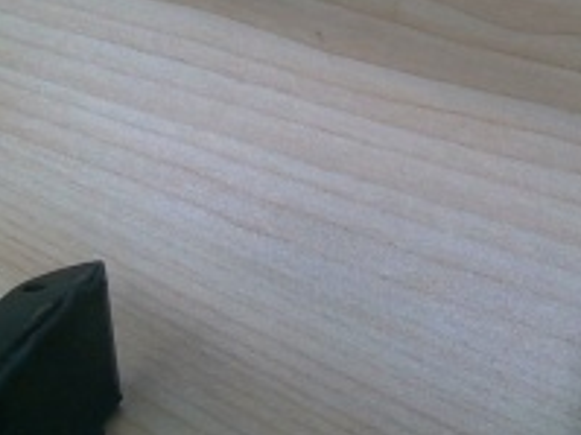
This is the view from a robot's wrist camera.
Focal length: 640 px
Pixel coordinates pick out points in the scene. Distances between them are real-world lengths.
From the spot at pixel <378, 416> to the spot at pixel <7, 401> it is 5.5 cm.
The spot at pixel <194, 220> has a depth from the camera of 11.7 cm.
The photo places the spot at pixel <54, 54> at a depth of 13.9 cm.
The distance from the camera to the spot at pixel <249, 199> is 11.8 cm.
In the comparison between the spot at pixel <378, 416> and the spot at pixel <7, 401>, the closer to the camera is the spot at pixel <7, 401>.
